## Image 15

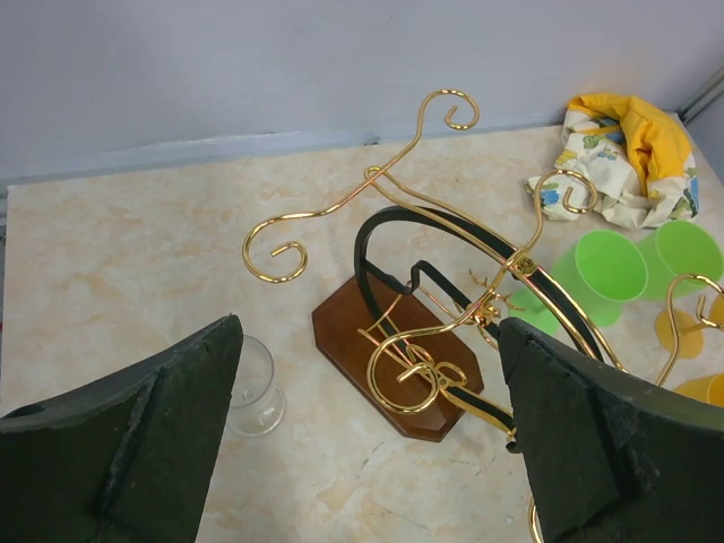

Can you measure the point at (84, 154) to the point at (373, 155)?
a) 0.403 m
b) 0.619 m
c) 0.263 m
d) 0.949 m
a) 0.403 m
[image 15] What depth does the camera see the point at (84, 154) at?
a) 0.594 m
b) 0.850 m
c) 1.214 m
a) 0.594 m
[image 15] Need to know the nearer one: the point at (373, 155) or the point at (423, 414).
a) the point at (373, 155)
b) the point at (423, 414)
b) the point at (423, 414)
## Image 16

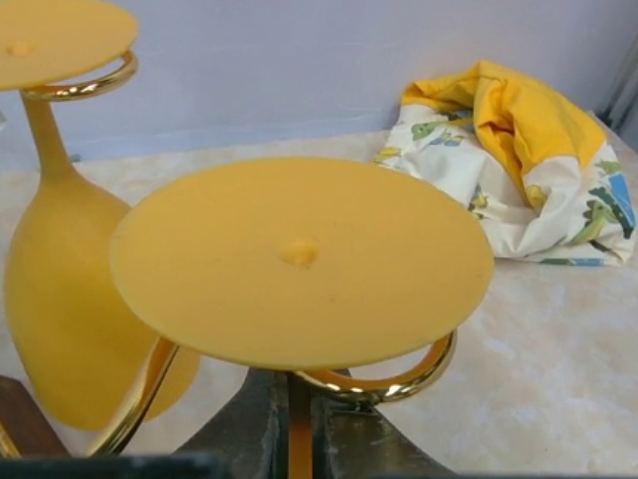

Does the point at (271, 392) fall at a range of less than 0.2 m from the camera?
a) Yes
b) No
a) Yes
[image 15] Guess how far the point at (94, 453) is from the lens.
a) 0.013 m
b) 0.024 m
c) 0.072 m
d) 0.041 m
c) 0.072 m
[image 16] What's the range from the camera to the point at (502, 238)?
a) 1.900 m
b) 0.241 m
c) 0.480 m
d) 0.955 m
c) 0.480 m
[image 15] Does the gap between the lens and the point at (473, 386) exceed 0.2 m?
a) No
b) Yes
b) Yes
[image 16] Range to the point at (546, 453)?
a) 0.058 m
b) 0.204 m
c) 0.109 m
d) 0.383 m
d) 0.383 m
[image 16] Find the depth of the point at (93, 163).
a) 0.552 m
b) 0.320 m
a) 0.552 m
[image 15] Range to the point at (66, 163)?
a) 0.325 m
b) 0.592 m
b) 0.592 m
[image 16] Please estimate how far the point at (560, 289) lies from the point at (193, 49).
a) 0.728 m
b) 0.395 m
b) 0.395 m
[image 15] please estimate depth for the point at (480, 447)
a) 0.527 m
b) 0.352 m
a) 0.527 m
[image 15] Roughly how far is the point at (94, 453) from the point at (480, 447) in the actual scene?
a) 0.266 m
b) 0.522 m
b) 0.522 m
